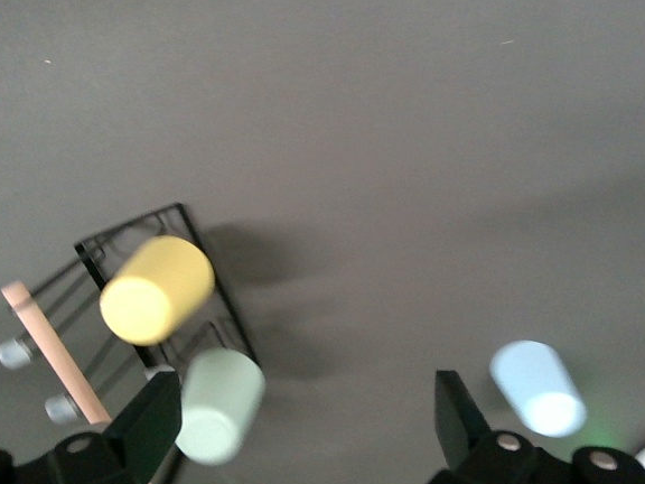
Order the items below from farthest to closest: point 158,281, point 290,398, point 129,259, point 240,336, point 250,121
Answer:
point 290,398 > point 240,336 > point 129,259 > point 250,121 > point 158,281

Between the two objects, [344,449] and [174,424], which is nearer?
[174,424]

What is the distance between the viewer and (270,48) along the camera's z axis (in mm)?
411

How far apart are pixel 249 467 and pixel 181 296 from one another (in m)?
0.362

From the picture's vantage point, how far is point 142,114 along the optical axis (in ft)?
1.435

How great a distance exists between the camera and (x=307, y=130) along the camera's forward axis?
17.23 inches

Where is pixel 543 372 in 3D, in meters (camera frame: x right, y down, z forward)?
(0.245, 0.144, 0.476)

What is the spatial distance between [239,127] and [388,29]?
17.2 centimetres

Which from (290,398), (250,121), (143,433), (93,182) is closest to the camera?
(143,433)

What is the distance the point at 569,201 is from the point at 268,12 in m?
0.362

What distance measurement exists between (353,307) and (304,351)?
0.281 feet

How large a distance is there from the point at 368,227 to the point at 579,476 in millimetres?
385

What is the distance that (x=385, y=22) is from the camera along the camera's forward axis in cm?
39.9

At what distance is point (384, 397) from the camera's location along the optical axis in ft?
1.827

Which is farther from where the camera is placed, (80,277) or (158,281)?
(80,277)

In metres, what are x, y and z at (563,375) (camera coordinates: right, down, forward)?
(0.267, 0.148, 0.474)

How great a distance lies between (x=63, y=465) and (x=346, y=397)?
1.605ft

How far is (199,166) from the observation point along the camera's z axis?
455mm

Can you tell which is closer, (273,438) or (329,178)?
(329,178)

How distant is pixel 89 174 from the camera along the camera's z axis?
0.462 metres

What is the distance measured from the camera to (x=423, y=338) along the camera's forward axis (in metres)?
0.524

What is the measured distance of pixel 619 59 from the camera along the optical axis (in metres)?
0.403

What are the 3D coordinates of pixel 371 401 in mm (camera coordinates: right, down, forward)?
(63, 205, 560)
